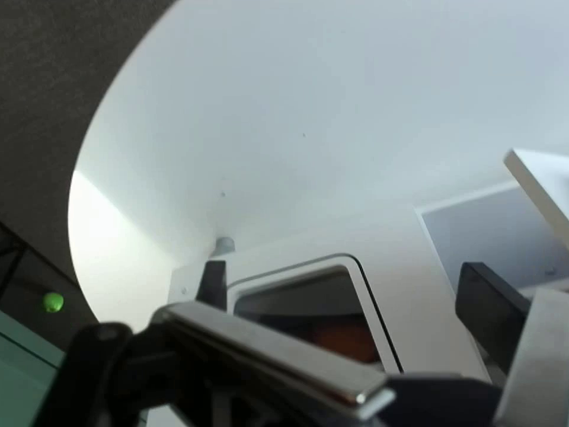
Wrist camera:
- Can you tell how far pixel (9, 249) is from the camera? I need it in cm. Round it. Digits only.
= 159
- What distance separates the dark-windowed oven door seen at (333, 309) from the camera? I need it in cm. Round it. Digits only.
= 42
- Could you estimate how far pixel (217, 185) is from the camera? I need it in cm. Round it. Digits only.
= 47
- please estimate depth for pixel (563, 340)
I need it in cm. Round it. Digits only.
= 10
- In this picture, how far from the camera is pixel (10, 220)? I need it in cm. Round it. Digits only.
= 150
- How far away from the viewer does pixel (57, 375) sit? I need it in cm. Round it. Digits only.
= 9
